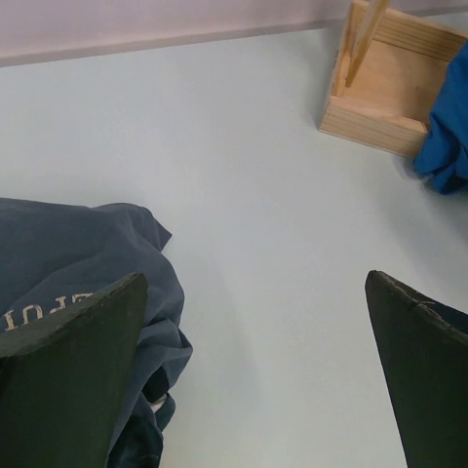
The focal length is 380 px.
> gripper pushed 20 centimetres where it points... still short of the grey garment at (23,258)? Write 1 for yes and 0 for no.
0
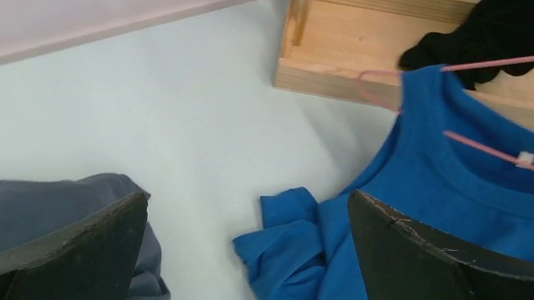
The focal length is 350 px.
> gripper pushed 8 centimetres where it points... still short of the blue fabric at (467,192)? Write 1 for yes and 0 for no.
1
